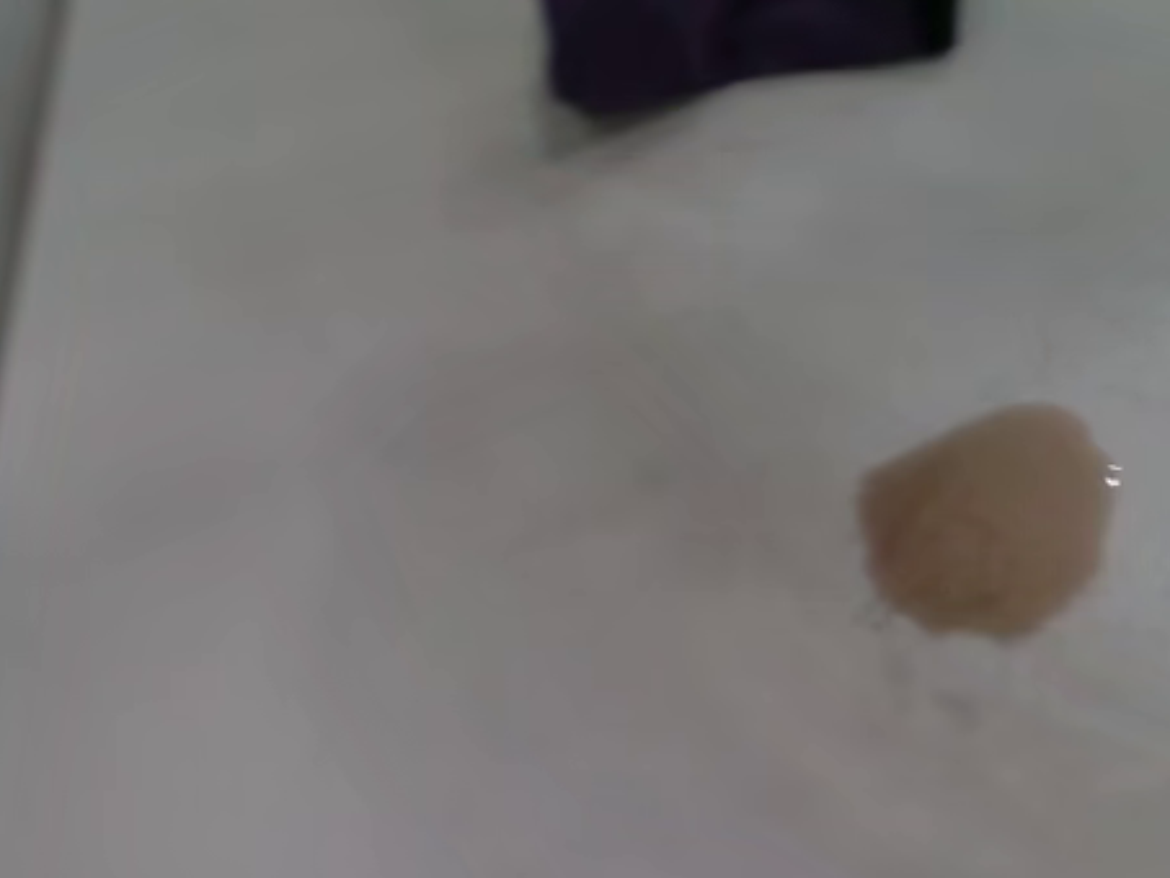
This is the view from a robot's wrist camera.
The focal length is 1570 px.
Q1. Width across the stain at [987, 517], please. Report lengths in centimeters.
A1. 6.7 cm

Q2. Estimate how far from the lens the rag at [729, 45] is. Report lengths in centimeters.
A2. 46.0 cm

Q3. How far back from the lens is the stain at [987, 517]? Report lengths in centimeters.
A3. 40.0 cm

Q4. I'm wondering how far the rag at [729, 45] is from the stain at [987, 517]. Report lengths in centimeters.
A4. 16.7 cm

